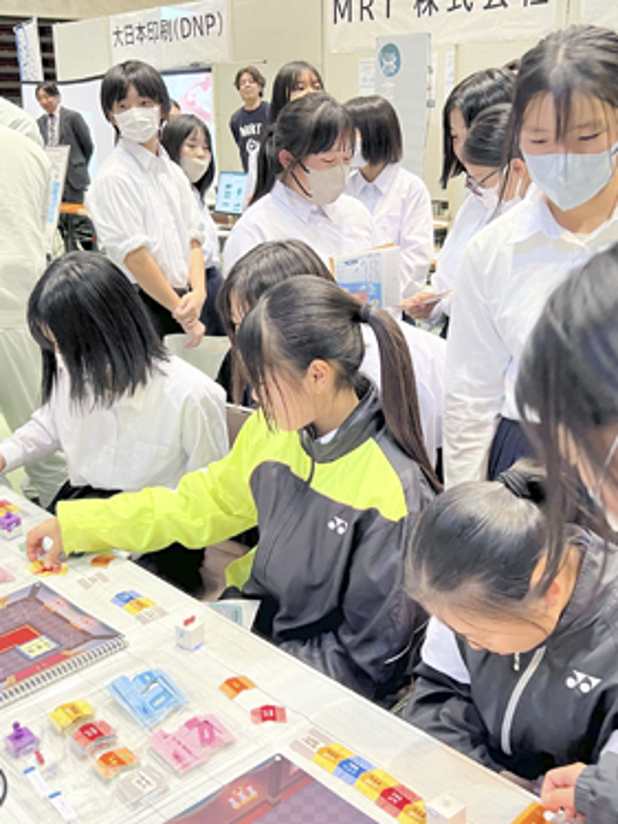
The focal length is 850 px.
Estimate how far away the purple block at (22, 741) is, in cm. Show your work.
Edge pixels: (13, 722), (37, 749)
Actual size ≈ 4.2 cm
Size in pixels = √((37 - 13)² + (749 - 722)²) = 36 px
Depth = focal length × actual size / size in pixels = 850 × 4.2 / 36 = 99.2 cm
